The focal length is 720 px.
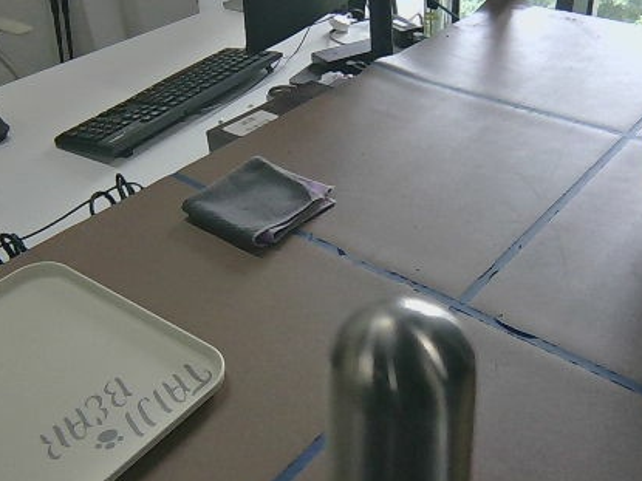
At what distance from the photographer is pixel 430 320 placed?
0.342ft

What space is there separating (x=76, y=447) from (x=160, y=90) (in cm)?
84.8

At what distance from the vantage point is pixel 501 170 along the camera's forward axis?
2.710 feet

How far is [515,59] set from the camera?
1.10m

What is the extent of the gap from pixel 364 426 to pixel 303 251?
61.9cm

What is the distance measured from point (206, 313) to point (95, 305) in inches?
4.18

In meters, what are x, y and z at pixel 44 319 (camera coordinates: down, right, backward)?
(0.071, -0.250, -0.654)

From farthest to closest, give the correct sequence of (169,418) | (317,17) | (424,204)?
(317,17) → (424,204) → (169,418)

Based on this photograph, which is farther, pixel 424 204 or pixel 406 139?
pixel 406 139

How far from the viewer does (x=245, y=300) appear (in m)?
0.66

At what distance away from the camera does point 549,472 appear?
1.609 feet

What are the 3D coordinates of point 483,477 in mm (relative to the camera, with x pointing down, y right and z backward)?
(163, 112, -491)

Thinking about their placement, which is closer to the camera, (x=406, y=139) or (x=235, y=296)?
(x=235, y=296)

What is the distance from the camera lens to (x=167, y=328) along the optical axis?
62.3 cm

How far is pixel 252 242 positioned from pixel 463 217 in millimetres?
222

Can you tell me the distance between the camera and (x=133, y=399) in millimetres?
568

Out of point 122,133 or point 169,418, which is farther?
point 122,133

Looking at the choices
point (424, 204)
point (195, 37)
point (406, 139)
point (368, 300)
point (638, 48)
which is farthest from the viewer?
point (195, 37)

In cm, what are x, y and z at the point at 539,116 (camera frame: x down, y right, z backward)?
(-16.2, 28.5, -93.5)

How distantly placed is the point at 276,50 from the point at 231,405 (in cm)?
101.0

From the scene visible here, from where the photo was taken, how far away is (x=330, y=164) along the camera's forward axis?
2.826 ft

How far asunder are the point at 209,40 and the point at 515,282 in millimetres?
1075

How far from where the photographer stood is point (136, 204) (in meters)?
0.81
